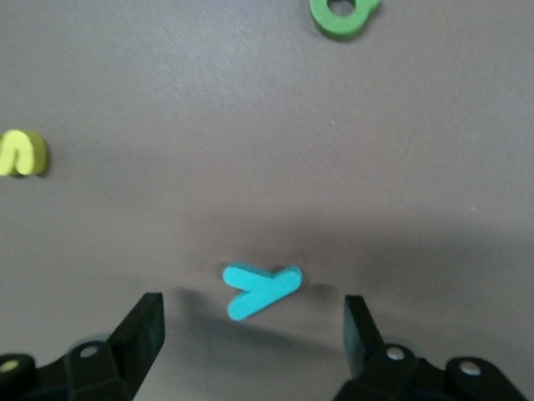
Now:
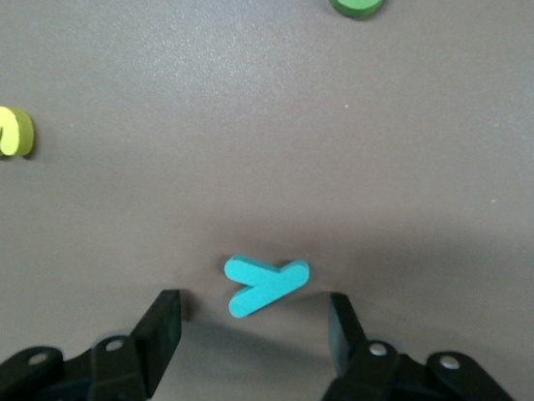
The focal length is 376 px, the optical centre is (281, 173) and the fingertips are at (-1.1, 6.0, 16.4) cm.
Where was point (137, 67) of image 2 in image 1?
[139, 90]
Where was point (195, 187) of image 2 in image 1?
[195, 199]
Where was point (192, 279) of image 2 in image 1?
[193, 281]
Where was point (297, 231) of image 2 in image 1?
[290, 240]
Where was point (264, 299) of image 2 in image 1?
[261, 302]
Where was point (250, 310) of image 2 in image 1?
[248, 313]
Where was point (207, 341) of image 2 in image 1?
[211, 338]
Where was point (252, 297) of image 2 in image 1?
[250, 301]
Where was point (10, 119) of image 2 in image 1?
[24, 142]
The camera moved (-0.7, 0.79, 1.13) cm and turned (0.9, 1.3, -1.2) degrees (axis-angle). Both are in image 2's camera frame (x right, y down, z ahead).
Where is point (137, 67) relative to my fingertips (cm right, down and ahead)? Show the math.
Same point in image 1: (139, 90)
Lens distortion: small
Corrected for the turn = (139, 90) rotated by (-0.9, -1.3, 1.2) degrees = (131, 92)
Shift in y = 92 - 67 = 25 px
Pixels from centre = 92 - 173 = -81 px
Depth = (focal length * move down - pixels from centre * move ahead) / shift = (376 * 0.79 - (-81) * 1.13) / 25 = (297.04 - (-91.53)) / 25 = 388.57 / 25 = 15.5 cm
Right of the camera = (x - centre x) * depth / focal length = (137 - 281) * 15.5 / 376 = -5.9 cm
Down from the camera = (y - centre y) * depth / focal length = (67 - 173) * 15.5 / 376 = -4.4 cm
Offset = (right, down, depth) - fingertips = (-5.9, -4.4, 15.5) - (-1.1, 6.0, 16.4) = (-4.8, -10.4, -0.9) cm
Would closing now pinch that exact spot? no
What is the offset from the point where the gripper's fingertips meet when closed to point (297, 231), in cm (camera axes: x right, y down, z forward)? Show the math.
Same point in image 1: (290, 240)
Lens distortion: small
Corrected for the turn = (290, 240) rotated by (-0.9, -1.3, 1.2) degrees = (280, 246)
Shift in x = 280 - 297 = -17 px
Pixels from centre = 280 - 281 = -1 px
Depth = (focal length * move right - pixels from centre * move ahead) / shift = (376 * (-0.7) - (-1) * 1.13) / (-17) = (-263.2 - (-1.13)) / (-17) = -262.07 / (-17) = 15.4 cm
Right of the camera = (x - centre x) * depth / focal length = (297 - 281) * 15.4 / 376 = 0.7 cm
Down from the camera = (y - centre y) * depth / focal length = (231 - 173) * 15.4 / 376 = 2.4 cm
Offset = (right, down, depth) - fingertips = (0.7, 2.4, 15.4) - (-1.1, 6.0, 16.4) = (1.8, -3.6, -1.0) cm
Would closing now pinch that exact spot? no
